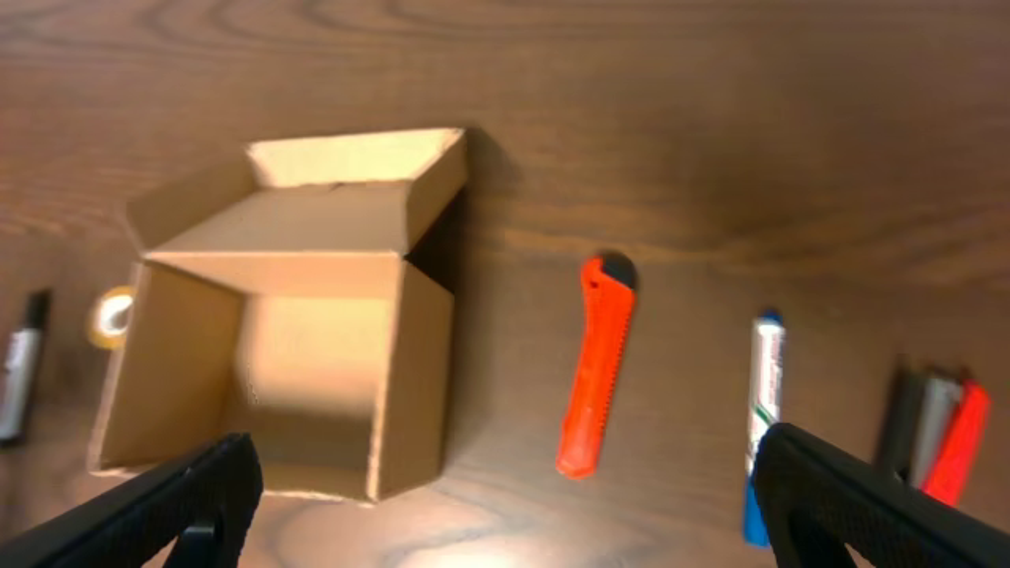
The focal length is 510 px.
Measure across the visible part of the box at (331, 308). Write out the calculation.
Real span ≈ 21.1 cm
Edge pixels: (136, 291), (451, 319)
Span in the image = sqrt((451 - 136)^2 + (319 - 291)^2) = 316 px
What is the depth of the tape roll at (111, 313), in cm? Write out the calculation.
Real span ≈ 5.3 cm
Edge pixels: (102, 348), (117, 288)
Span in the image = sqrt((117 - 102)^2 + (348 - 288)^2) = 62 px
Depth = focal length * real span / span in the image = 510 * 5.3 / 62 = 43.6 cm
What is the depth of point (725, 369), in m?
0.33
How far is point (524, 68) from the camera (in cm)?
42.4
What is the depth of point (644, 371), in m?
0.34
